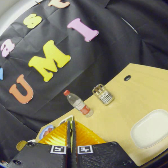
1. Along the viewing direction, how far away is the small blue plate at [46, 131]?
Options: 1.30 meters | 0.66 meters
0.66 meters
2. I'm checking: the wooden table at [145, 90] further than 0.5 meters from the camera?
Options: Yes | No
No
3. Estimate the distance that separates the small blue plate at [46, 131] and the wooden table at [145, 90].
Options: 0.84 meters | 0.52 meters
0.84 meters
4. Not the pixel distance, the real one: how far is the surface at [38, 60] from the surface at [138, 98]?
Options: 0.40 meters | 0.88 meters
0.88 meters
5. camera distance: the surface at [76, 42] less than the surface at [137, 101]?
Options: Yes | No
No
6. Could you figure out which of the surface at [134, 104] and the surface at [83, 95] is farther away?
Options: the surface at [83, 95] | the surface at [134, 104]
the surface at [83, 95]
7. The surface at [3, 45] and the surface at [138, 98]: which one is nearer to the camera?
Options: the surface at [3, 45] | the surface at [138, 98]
the surface at [138, 98]
